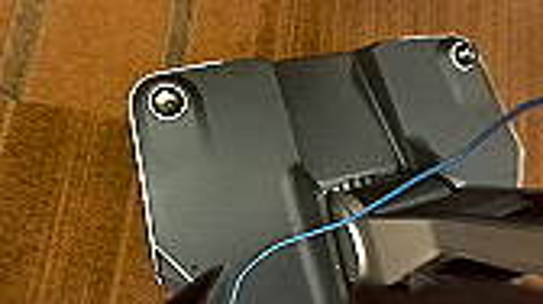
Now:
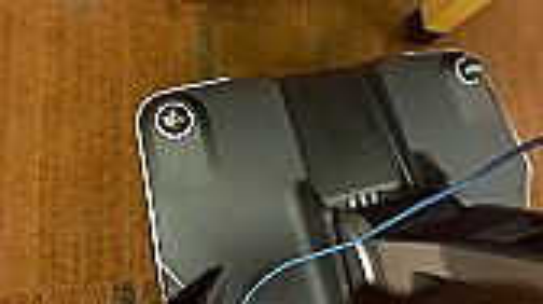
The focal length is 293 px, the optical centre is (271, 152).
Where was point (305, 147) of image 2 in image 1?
[299, 130]
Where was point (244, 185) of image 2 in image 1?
[237, 168]
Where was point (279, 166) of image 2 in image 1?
[273, 149]
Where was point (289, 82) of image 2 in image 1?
[283, 65]
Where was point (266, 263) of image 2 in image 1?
[259, 244]
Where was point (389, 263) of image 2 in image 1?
[381, 242]
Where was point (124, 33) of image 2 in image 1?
[116, 15]
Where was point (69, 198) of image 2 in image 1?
[62, 183]
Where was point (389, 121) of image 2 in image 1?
[382, 104]
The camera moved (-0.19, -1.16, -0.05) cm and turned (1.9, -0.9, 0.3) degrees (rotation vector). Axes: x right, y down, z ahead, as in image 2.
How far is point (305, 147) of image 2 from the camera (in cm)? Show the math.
Match in image 1: (299, 130)
Lens distortion: small
Without the rotation = (299, 130) rotated by (-1.9, 0.9, -0.3) degrees = (304, 140)
Disparity in y = 140 − 147 = -7 px, too small to triangulate
Depth ≈ 48.4 cm
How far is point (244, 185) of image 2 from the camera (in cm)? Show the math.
Match in image 1: (237, 168)
Lens distortion: small
Without the rotation = (237, 168) rotated by (-1.9, 0.9, -0.3) degrees = (242, 178)
Disparity in y = 178 − 185 = -7 px, too small to triangulate
Depth ≈ 42.0 cm
